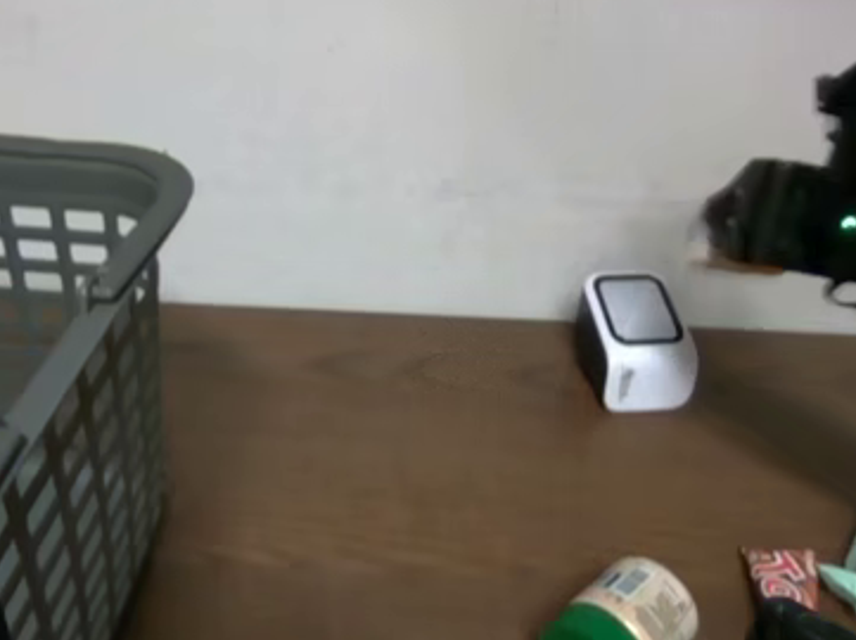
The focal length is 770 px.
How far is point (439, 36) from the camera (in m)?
0.672
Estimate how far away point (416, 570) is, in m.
0.564
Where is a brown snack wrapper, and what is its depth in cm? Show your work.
Location: (783, 567)
Endpoints: (749, 577), (815, 579)
Size in pixels = √((815 - 749)² + (579 - 577)²) = 66 px
True size ≈ 4.8 cm
Distance = focal length × true size / size in pixels = 770 × 4.8 / 66 = 56.0 cm
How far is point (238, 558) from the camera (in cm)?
56.8
